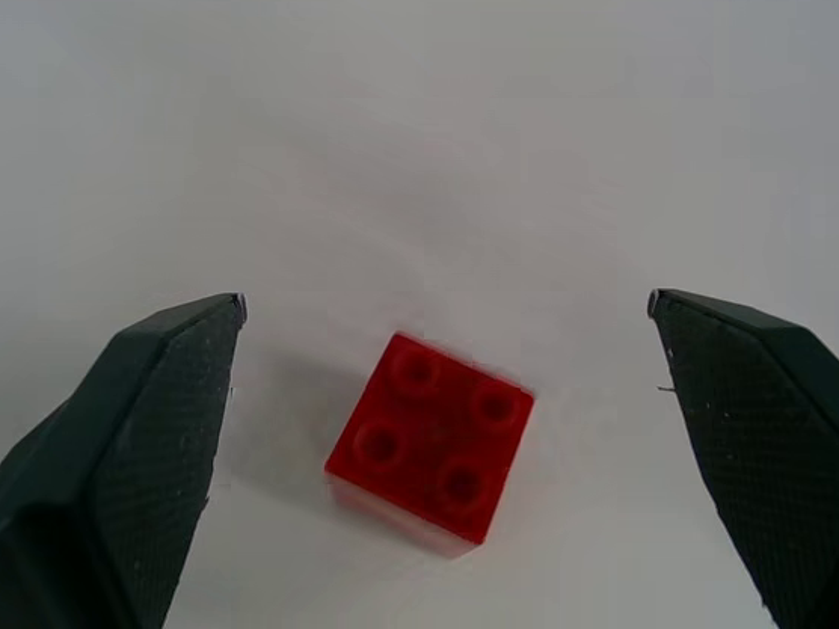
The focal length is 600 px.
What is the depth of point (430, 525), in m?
0.115
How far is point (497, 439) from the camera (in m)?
0.114
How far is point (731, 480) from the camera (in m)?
0.078
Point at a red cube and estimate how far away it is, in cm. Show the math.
Location: (432, 439)
Opposite edges: (393, 524), (473, 364)
Span in the image = sqrt((473 - 393)^2 + (524 - 364)^2) = 179 px
Actual span ≈ 3.6 cm
Depth = focal length * actual span / span in the image = 600 * 3.6 / 179 = 12.1 cm
